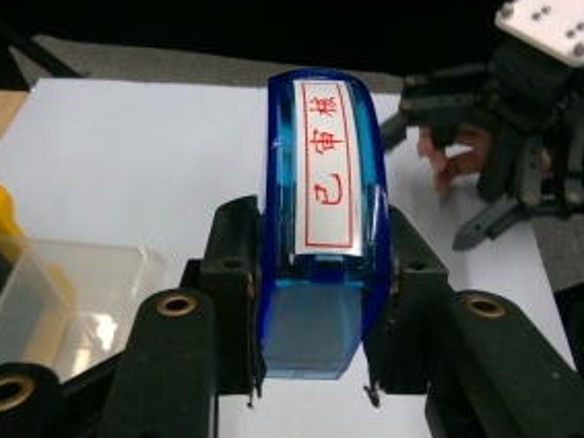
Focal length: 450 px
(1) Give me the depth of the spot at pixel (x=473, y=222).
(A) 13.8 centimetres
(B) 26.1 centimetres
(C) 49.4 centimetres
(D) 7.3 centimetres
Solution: B
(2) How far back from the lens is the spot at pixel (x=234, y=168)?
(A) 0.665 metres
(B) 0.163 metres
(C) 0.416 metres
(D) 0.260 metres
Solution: C
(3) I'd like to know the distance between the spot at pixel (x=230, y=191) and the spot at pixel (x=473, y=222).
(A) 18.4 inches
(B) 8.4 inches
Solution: B
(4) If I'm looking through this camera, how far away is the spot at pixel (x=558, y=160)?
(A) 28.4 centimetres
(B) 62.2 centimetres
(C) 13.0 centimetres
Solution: A
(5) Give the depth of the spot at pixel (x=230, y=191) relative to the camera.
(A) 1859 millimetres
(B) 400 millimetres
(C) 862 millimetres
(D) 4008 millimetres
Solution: B
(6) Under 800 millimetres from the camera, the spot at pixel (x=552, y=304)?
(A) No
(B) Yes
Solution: B
